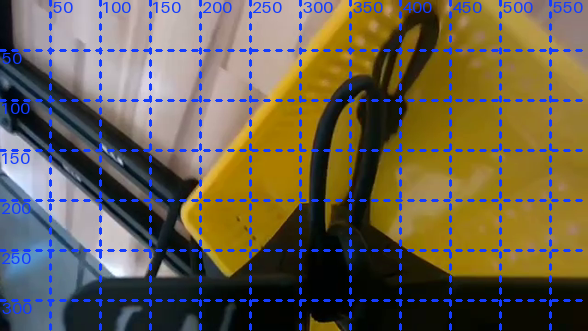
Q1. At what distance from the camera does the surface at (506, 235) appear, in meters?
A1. 0.151

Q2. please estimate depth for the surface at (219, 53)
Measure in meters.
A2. 0.199

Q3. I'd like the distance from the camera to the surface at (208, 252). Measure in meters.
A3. 0.149

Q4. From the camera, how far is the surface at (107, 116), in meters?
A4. 0.266

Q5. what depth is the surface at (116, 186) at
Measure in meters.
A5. 0.269

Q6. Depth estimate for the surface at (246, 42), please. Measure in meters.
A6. 0.189

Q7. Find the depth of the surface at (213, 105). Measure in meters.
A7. 0.213

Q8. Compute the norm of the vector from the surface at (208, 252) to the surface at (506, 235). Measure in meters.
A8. 0.152

